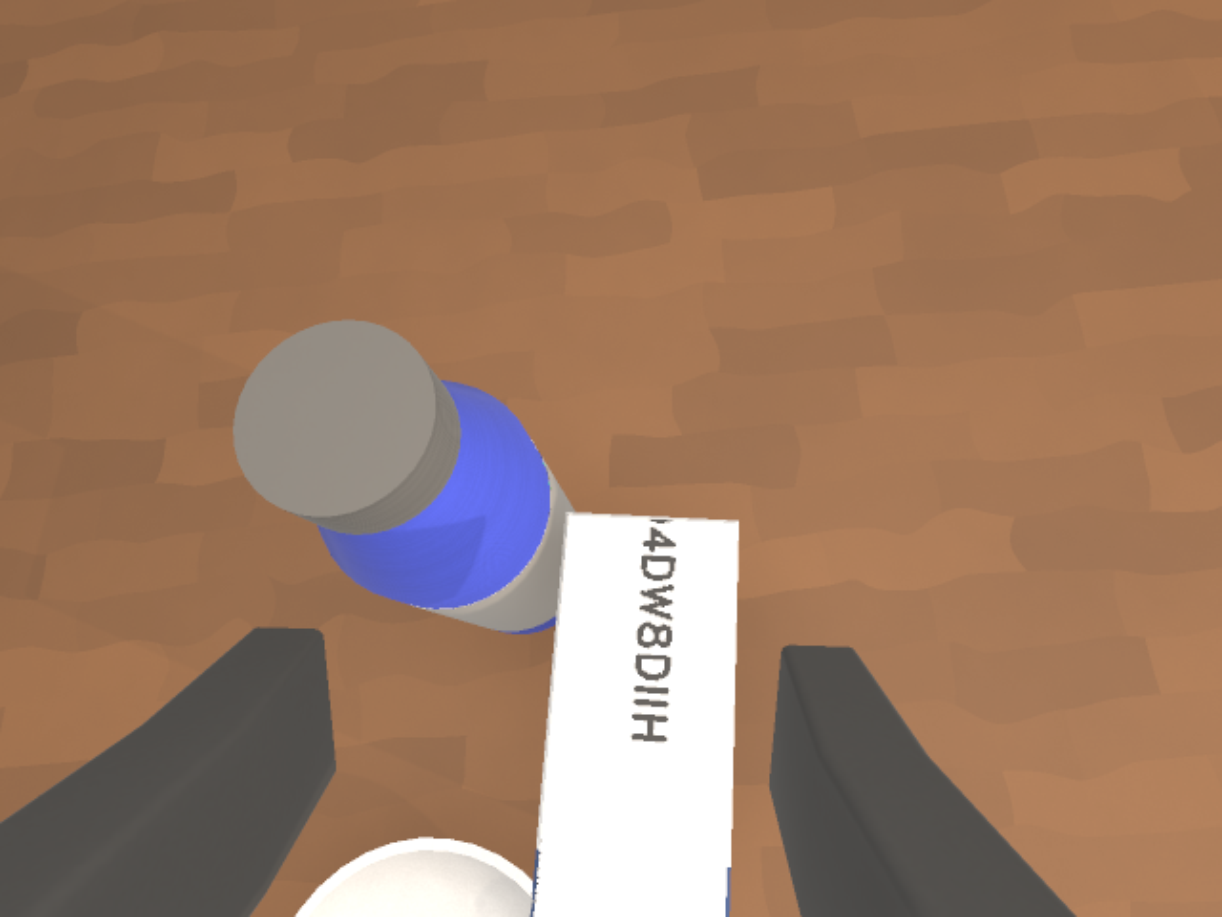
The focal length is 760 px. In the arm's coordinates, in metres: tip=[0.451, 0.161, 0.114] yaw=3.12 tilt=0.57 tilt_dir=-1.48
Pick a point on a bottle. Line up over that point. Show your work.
Bottle: pixel (405, 465)
Where the gripper would land: (590, 704)
Error right in the image ≈ -0.021 m
Error up in the image ≈ 0.033 m
Image right, in the arm's axes = (cos(yaw), sin(yaw)) = (cos(3.12), sin(3.12)) = (-1.000, 0.022)
Image up, in the arm's axes = (-sin(yaw), cos(yaw)) = (-0.022, -1.000)
Move = error right × image right + error up × image up = -0.021 × (-1.000, 0.022) + 0.033 × (-0.022, -1.000) = (0.020, -0.033) m
New position = tip + move = (0.451, 0.161) + (0.020, -0.033) = (0.471, 0.128) m
Distance to move = √(0.020² + (-0.033)²) = 0.039 m
Lined up before moving (within 0.02 m)? 0.039 ≥ 0.02, so no
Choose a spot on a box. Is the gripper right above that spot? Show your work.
Box: pixel (640, 721)
Where the gripper would land: (590, 704)
Error right in the image ≈ 0.010 m
Error up in the image ≈ -0.002 m
Image right, in the arm's axes = (cos(yaw), sin(yaw)) = (cos(3.12), sin(3.12)) = (-1.000, 0.022)
Image up, in the arm's axes = (-sin(yaw), cos(yaw)) = (-0.022, -1.000)
Move = error right × image right + error up × image up = 0.010 × (-1.000, 0.022) + (-0.002) × (-0.022, -1.000) = (-0.010, 0.002) m
New position = tip + move = (0.451, 0.161) + (-0.010, 0.002) = (0.441, 0.163) m
Distance to move = √((-0.010)² + 0.002²) = 0.010 m
Lined up (within 0.02 m)? 0.010 < 0.02, so yes
